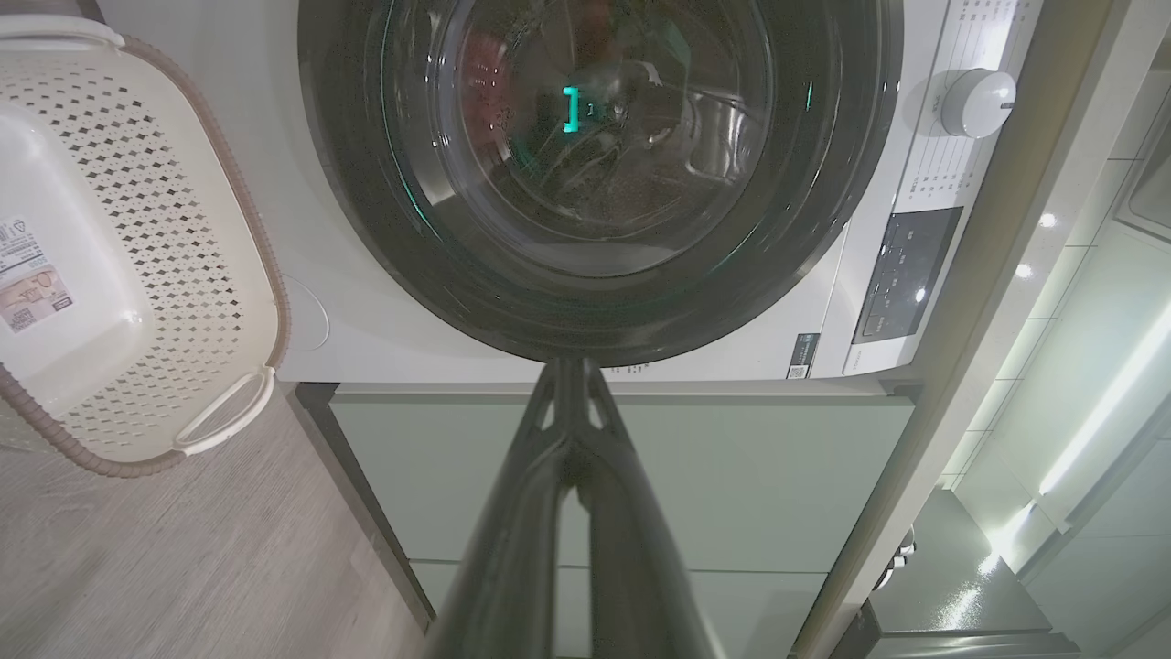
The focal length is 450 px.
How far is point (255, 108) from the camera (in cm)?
41.2
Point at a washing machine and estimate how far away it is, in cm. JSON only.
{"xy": [652, 186], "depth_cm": 43.4}
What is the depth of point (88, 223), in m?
0.39
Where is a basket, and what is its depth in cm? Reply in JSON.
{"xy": [144, 307], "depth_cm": 43.6}
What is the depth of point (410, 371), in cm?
56.5
